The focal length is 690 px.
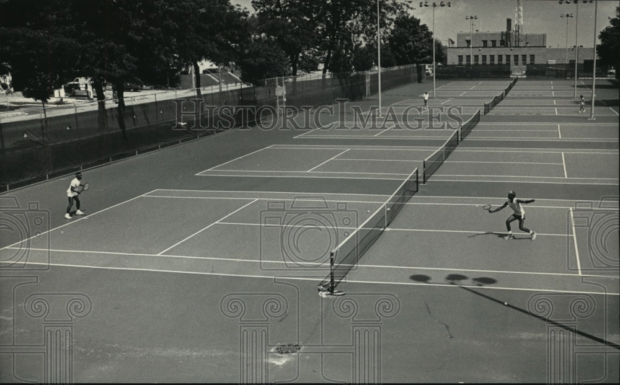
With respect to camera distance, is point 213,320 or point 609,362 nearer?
point 609,362

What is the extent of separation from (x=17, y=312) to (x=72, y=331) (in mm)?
2248

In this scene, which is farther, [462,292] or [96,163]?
[96,163]

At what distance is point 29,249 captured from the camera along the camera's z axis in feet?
71.2

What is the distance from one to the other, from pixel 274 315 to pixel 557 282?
730cm

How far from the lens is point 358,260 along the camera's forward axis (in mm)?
19625

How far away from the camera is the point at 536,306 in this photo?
15.6 m

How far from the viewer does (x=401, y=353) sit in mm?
13148

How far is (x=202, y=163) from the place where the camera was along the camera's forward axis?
124 ft

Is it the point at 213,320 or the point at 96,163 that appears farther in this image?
the point at 96,163

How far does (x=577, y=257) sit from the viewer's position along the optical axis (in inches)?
767

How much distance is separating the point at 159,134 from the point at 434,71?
4437 cm

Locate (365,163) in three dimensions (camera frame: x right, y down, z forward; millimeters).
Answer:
(2954, -1518, 36500)

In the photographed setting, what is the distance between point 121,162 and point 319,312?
25.2m

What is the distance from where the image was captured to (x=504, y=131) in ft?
159

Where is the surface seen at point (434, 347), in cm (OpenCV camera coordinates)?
(243, 302, 1338)

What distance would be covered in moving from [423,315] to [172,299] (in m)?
6.05

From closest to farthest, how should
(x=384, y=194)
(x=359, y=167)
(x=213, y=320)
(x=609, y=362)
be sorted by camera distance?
(x=609, y=362) → (x=213, y=320) → (x=384, y=194) → (x=359, y=167)

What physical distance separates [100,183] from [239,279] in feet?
54.2

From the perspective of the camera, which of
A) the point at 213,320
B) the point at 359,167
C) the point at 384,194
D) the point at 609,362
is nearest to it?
the point at 609,362

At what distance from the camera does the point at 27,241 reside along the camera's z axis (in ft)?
74.3

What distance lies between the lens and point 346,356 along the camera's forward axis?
13141 mm

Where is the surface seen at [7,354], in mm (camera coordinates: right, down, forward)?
(-6079, 3255, 13789)
